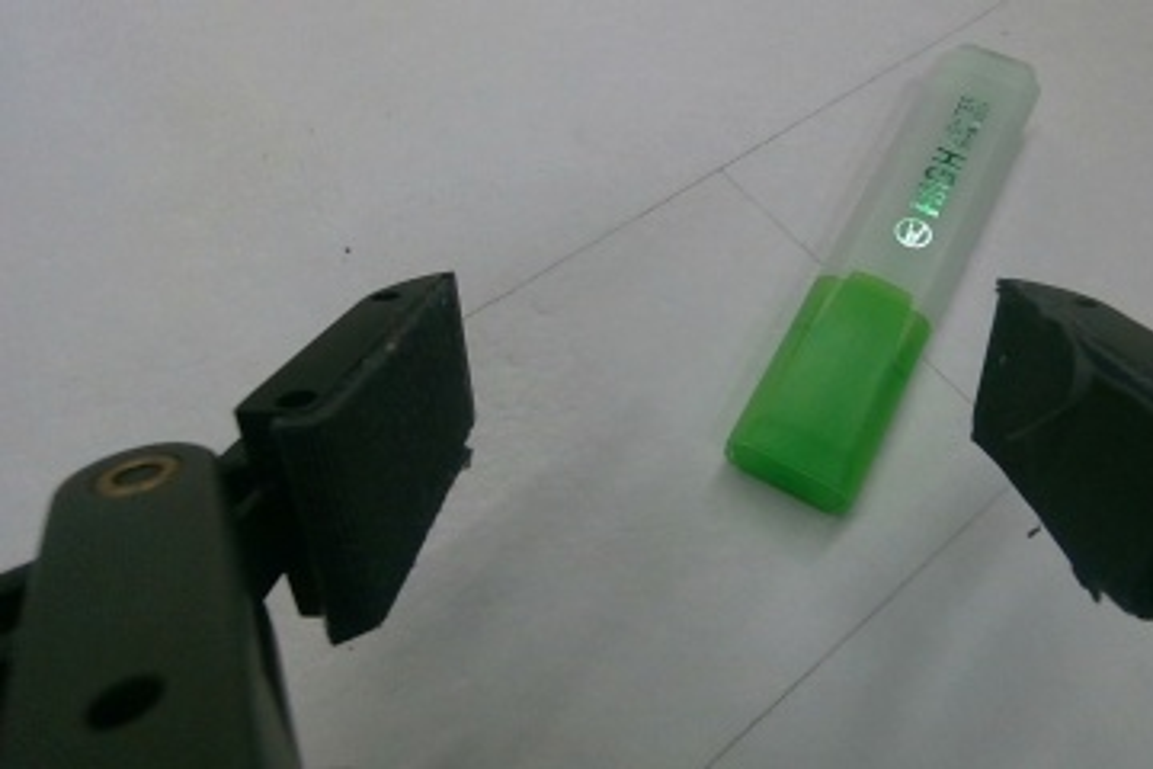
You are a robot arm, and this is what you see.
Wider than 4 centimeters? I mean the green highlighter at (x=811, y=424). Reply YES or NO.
NO.

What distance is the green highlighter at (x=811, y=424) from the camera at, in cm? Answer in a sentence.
From where the picture was taken, the green highlighter at (x=811, y=424) is about 12.4 centimeters away.

